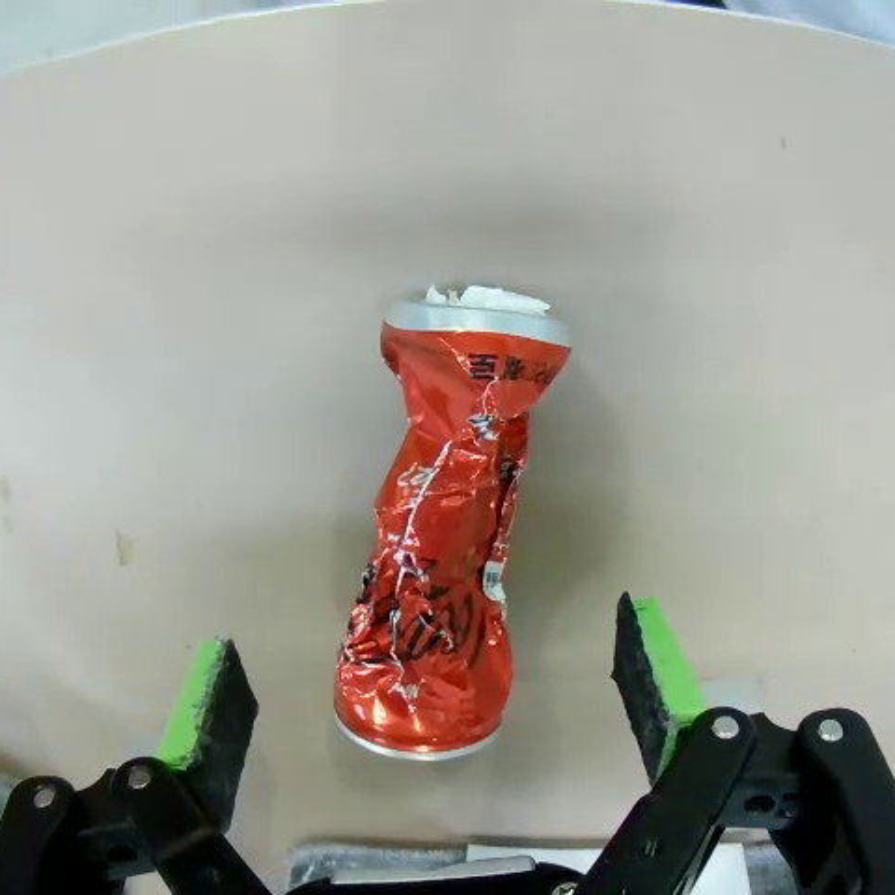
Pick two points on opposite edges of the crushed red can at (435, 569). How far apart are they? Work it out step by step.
True size ≈ 12.6 cm
Edge pixels: (403, 755), (484, 288)
Apparent size = √((484 - 403)² + (755 - 288)²) = 474 px
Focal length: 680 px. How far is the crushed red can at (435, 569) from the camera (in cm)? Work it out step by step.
Depth = focal length · true size / apparent size = 680 · 12.6 / 474 = 18.1 cm
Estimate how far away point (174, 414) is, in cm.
22.0
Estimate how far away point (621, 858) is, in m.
0.07
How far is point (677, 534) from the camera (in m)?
0.20
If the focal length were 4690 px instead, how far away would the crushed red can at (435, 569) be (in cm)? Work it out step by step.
Depth = focal length · true size / apparent size = 4690 · 12.6 / 474 = 124.7 cm
